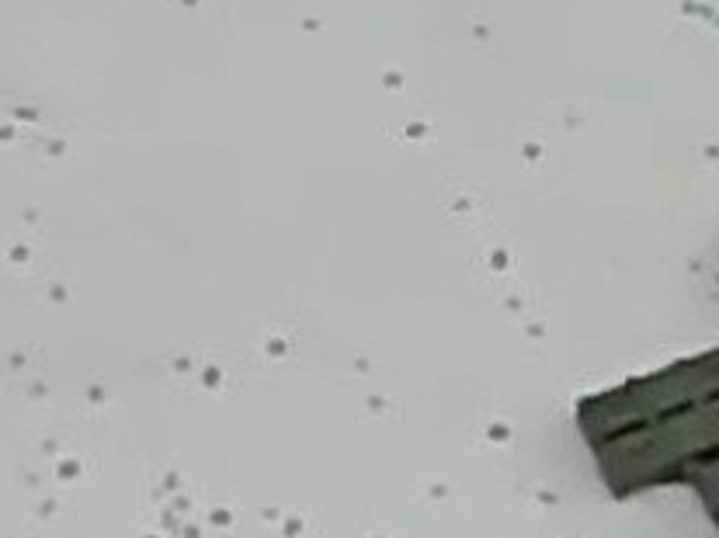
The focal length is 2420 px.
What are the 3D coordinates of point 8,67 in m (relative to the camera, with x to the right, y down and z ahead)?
(-0.044, -0.025, 0.305)

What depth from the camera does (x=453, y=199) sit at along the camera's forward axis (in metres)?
0.293

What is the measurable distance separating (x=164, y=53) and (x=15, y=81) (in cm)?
1.9

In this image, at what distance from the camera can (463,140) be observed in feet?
0.975

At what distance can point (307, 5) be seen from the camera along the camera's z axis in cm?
30.9

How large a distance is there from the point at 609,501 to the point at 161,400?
53 millimetres

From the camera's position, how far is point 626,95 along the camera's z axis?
30.0 centimetres

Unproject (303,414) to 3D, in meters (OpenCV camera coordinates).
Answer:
(-0.006, 0.017, 0.281)

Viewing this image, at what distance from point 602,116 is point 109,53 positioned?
63 mm

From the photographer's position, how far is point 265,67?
0.997 ft

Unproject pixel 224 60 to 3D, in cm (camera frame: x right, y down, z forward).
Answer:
(-1.7, -2.6, 30.5)

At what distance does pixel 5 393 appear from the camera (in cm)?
28.4

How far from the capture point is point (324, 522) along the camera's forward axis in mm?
274

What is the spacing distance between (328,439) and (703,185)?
2.20 inches

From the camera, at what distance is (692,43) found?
30.3 cm

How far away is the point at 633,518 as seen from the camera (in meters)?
0.272
